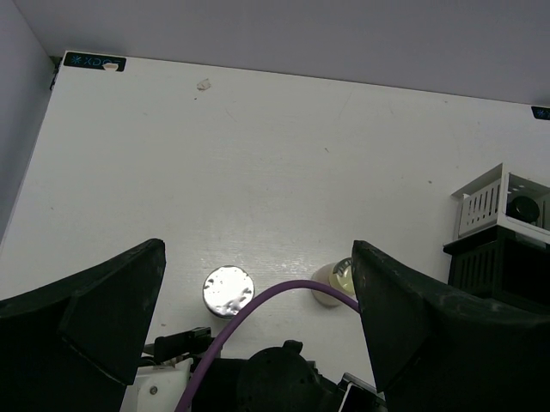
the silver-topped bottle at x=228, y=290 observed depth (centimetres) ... 37.7
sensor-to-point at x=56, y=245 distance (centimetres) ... 51.3
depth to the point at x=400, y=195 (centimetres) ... 61.8
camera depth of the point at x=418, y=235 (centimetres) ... 59.4
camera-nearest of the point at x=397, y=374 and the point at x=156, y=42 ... point at x=397, y=374
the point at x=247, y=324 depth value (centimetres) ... 50.5
